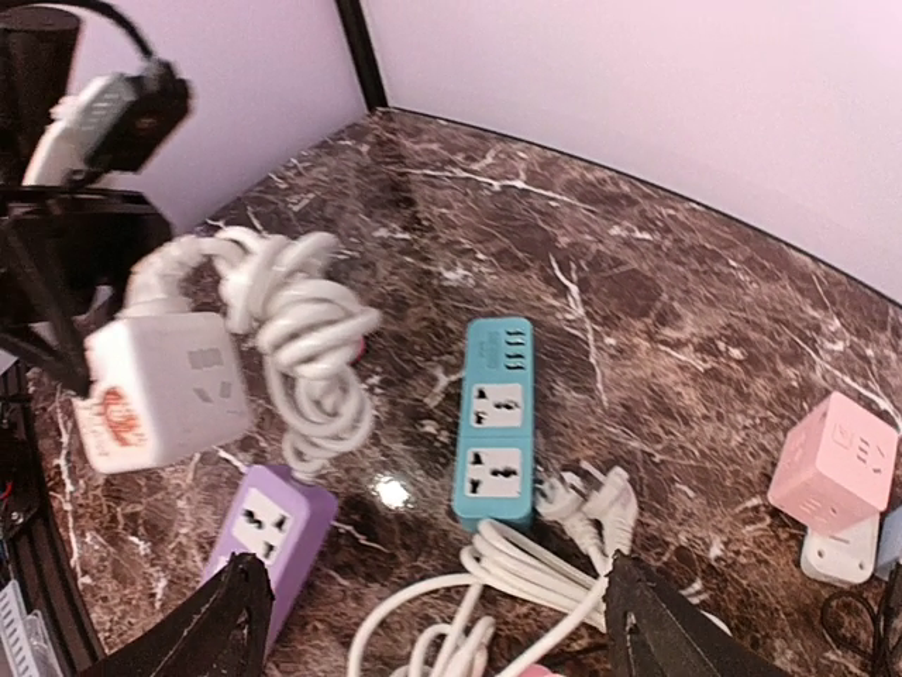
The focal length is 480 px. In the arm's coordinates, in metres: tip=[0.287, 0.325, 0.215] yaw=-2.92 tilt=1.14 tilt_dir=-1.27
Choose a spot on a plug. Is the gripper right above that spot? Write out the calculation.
Plug: pixel (279, 518)
Going straight down, the gripper lands at: (499, 641)
Gap right in the image ≈ -0.109 m
Gap up in the image ≈ 0.058 m
Image right, in the arm's axes = (cos(yaw), sin(yaw)) = (cos(-2.92), sin(-2.92)) = (-0.976, -0.220)
Image up, in the arm's axes = (-sin(yaw), cos(yaw)) = (0.220, -0.976)
Move = gap right · image right + gap up · image up = -0.109 · (-0.976, -0.220) + 0.058 · (0.220, -0.976) = (0.119, -0.033) m
Goal = tip + move = (0.287, 0.325) + (0.119, -0.033) = (0.406, 0.292) m
Length of the move = √(0.119² + (-0.033)²) = 0.123 m
Lined up (within 0.02 m)? 0.123 ≥ 0.02, so no
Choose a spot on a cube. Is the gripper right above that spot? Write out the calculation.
Cube: pixel (832, 480)
Going straight down, the gripper lands at: (499, 641)
Gap right in the image ≈ 0.195 m
Gap up in the image ≈ 0.044 m
Image right, in the arm's axes = (cos(yaw), sin(yaw)) = (cos(-2.92), sin(-2.92)) = (-0.976, -0.220)
Image up, in the arm's axes = (-sin(yaw), cos(yaw)) = (0.220, -0.976)
Move = gap right · image right + gap up · image up = 0.195 · (-0.976, -0.220) + 0.044 · (0.220, -0.976) = (-0.181, -0.086) m
Goal = tip + move = (0.287, 0.325) + (-0.181, -0.086) = (0.106, 0.239) m
Length of the move = √((-0.181)² + (-0.086)²) = 0.200 m
Lined up (within 0.02 m)? 0.200 ≥ 0.02, so no
